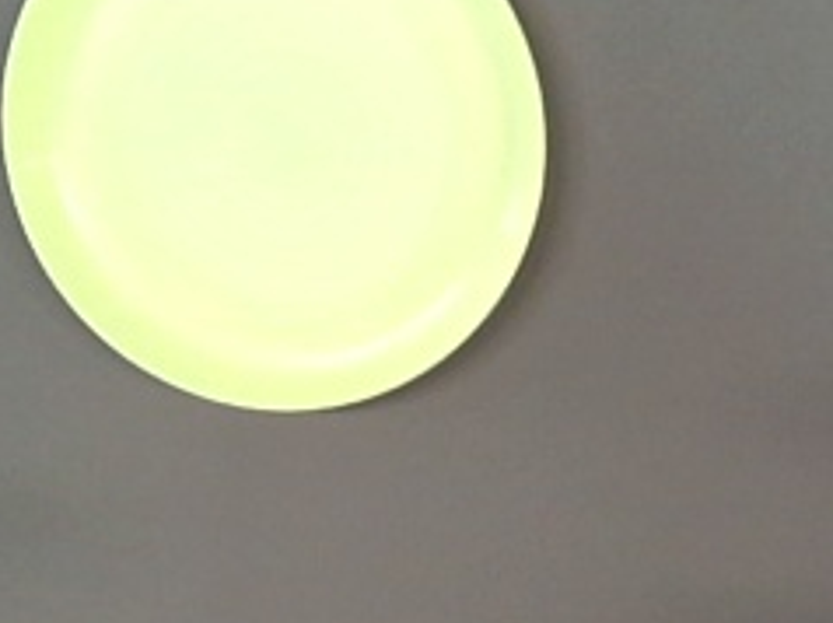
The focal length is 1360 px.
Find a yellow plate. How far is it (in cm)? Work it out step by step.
Pixel: (278, 127)
Endpoints: (5, 129), (544, 129)
Size in the image = 544 - 5 = 539 px
True size: about 18.4 cm
Distance = focal length * true size / size in the image = 1360 * 18.4 / 539 = 46.4 cm
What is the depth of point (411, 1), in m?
0.45
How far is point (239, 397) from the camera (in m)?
0.49
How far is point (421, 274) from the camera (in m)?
0.48
